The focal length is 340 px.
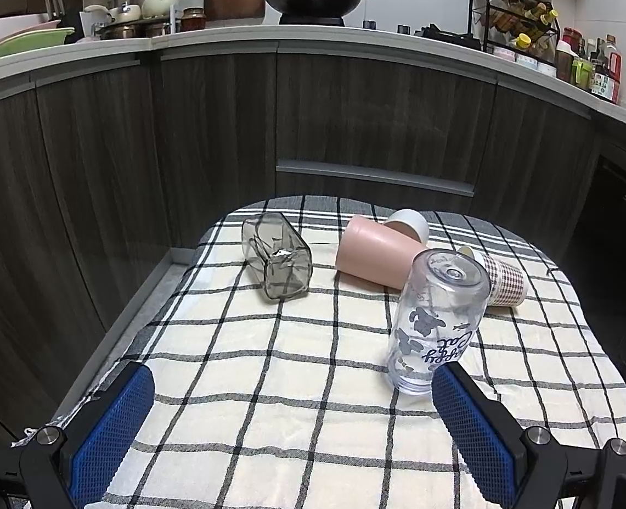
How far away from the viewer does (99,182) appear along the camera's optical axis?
0.696 meters

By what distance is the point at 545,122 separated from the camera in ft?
2.483

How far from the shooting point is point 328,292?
0.401m

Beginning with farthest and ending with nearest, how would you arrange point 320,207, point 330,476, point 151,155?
point 151,155
point 320,207
point 330,476

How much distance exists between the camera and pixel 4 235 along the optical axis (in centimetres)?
41.6

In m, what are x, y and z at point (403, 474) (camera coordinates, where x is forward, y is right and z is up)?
(0.215, 0.073, -0.169)

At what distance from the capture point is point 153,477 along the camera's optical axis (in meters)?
0.187

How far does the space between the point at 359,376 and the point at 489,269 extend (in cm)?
19.9

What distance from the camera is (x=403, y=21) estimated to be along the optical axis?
111.9 cm

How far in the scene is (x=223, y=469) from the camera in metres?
0.209

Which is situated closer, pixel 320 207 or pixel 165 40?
pixel 320 207

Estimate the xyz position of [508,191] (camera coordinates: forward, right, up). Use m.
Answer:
(0.899, 0.602, 0.198)

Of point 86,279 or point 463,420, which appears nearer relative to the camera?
point 463,420

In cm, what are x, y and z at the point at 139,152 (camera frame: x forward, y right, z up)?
(85.7, -50.0, 30.4)

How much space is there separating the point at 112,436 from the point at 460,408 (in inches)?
3.94

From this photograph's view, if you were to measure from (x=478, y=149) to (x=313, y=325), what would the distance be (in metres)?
0.785

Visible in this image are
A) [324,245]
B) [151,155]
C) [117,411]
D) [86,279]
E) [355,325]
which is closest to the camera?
[117,411]

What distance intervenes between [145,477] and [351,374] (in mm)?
203

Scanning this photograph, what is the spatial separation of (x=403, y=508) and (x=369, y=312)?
0.222 m

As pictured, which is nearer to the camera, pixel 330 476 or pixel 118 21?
pixel 330 476

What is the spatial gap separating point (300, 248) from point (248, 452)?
0.213m

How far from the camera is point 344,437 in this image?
24.4cm

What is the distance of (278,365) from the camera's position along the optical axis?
30.4cm
